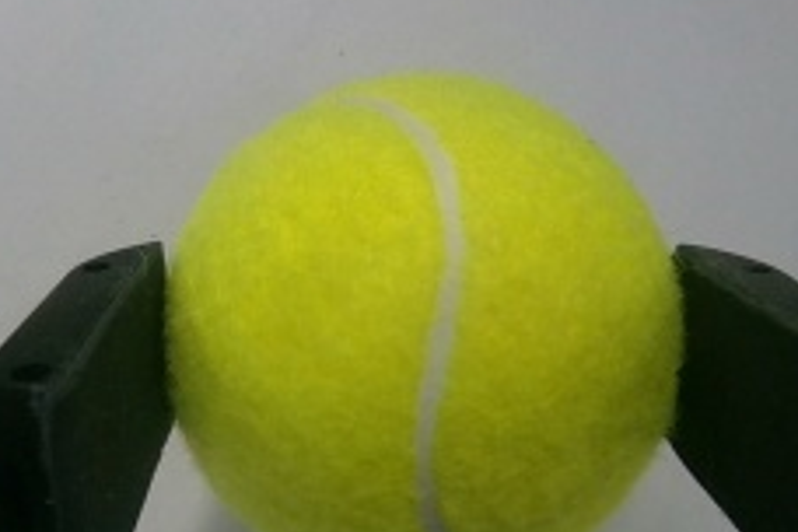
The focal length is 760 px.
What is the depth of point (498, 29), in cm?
18.9
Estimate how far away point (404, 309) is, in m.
0.08
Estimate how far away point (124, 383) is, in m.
0.09
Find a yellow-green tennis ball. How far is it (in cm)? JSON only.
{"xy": [425, 309], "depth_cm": 7.8}
